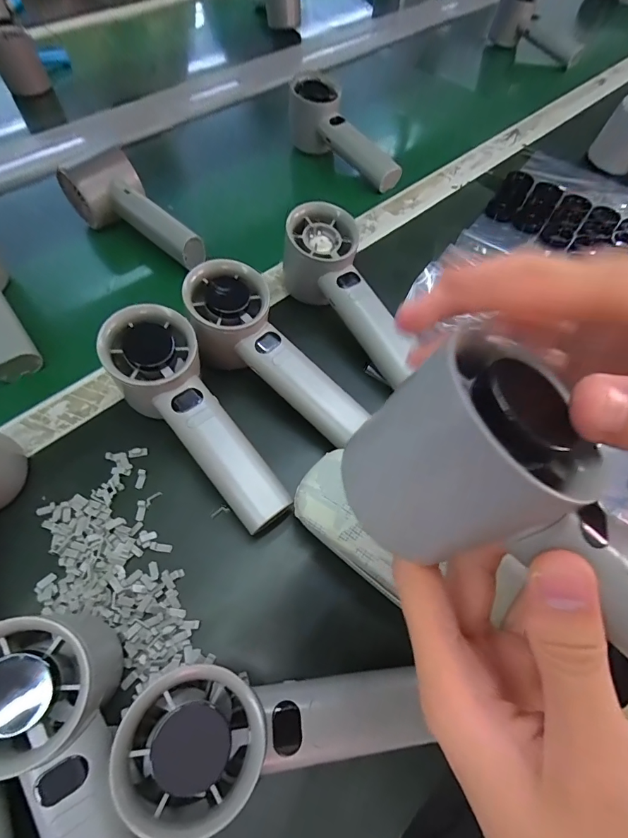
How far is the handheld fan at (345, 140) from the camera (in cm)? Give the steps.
Opposite edges: (292, 80), (382, 194)
Real span: about 16.7 cm
Apparent span = sqrt((382 - 292)^2 + (194 - 80)^2) = 145 px
Focal length: about 410 px
Depth = focal length * real span / apparent span = 410 * 16.7 / 145 = 47.2 cm
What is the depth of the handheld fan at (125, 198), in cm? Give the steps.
Opposite edges: (89, 158), (189, 271)
Real span: about 14.0 cm
Apparent span = sqrt((189 - 89)^2 + (271 - 158)^2) = 151 px
Depth = focal length * real span / apparent span = 410 * 14.0 / 151 = 38.0 cm
